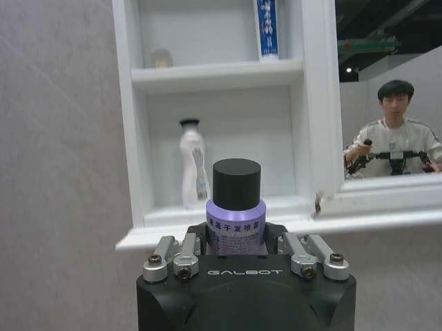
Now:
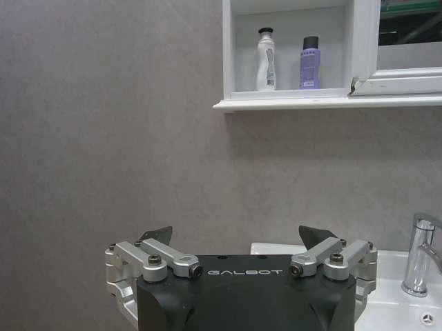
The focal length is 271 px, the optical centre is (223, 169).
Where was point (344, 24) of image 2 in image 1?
[290, 108]
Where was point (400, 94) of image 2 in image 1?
[375, 212]
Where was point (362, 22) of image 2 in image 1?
[320, 120]
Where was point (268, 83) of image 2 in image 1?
[200, 198]
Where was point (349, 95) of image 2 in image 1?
[313, 216]
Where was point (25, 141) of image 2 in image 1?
out of view
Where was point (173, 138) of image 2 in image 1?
[65, 269]
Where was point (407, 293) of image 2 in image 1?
out of view
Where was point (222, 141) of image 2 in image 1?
[140, 267]
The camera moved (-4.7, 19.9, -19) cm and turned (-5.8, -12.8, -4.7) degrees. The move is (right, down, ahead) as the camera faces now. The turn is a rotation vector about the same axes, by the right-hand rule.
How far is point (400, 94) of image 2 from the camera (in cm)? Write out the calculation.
Match in image 1: (375, 212)
Lens distortion: small
With the camera's turn undone = (375, 212) rotated by (5.8, 12.8, 4.7) degrees = (461, 206)
Parallax in y = 206 - 94 = 112 px
Pixels from centre = 206 - 169 = 37 px
Depth = (focal length * move down - pixels from centre * move ahead) / parallax = (271 * 19.9 - 37 * (-19)) / 112 = (5392.9 - (-703)) / 112 = 6095.9 / 112 = 54.4 cm
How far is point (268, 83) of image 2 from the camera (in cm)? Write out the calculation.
Match in image 1: (200, 198)
Lens distortion: small
With the camera's turn undone = (200, 198) rotated by (5.8, 12.8, 4.7) degrees = (260, 171)
Parallax in y = 171 - 83 = 88 px
Pixels from centre = 171 - 169 = 2 px
Depth = (focal length * move down - pixels from centre * move ahead) / parallax = (271 * 19.9 - 2 * (-19)) / 88 = (5392.9 - (-38)) / 88 = 5430.9 / 88 = 61.7 cm
